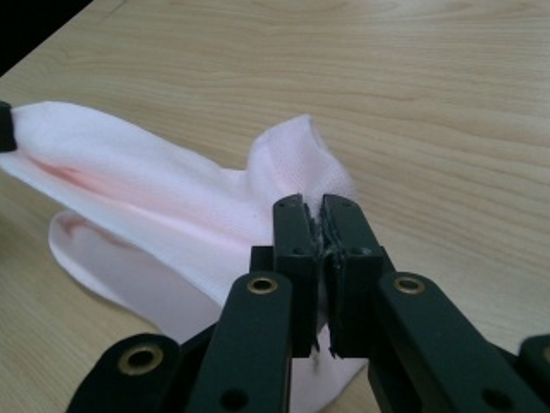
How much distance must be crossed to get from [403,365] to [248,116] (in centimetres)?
21.5

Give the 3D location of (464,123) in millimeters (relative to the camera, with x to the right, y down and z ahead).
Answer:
(99, -43, 192)

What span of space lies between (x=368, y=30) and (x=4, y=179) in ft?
1.014

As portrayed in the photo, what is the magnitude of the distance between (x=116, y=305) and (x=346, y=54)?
0.215 meters

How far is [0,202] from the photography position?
0.289 metres

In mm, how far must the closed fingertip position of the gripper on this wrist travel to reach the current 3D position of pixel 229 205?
39

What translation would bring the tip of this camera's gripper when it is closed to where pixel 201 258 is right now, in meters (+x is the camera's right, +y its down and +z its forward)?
(-0.040, 0.014, 0.035)

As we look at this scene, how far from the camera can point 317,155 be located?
13.9 cm

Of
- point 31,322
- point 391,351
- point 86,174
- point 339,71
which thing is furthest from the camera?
point 339,71

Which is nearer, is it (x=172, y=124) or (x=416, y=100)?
(x=416, y=100)

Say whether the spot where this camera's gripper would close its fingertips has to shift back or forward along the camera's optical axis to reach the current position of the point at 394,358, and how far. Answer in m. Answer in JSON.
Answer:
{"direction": "back", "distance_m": 0.043}

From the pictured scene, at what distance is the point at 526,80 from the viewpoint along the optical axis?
195 millimetres

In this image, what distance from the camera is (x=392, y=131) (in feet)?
0.669

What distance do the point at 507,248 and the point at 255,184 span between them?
106 millimetres

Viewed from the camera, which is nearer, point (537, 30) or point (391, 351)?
point (391, 351)

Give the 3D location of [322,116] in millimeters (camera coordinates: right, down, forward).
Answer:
(29, -55, 229)

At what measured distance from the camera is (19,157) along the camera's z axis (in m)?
0.186

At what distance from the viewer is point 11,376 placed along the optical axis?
0.192 meters

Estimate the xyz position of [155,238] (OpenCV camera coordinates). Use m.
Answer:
(-0.050, 0.013, 0.159)

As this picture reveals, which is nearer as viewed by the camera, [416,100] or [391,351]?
[391,351]

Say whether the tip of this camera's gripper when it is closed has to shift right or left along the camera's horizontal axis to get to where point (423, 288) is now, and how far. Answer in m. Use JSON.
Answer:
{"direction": "right", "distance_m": 0.017}

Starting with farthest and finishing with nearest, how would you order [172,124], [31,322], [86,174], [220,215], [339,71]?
1. [172,124]
2. [339,71]
3. [31,322]
4. [86,174]
5. [220,215]

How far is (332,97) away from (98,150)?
14.2cm

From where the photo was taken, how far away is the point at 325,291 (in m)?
0.086

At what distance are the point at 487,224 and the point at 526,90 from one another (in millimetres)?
87

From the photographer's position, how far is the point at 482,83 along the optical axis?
8.01 inches

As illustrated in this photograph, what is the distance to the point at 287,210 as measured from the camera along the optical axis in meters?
0.096
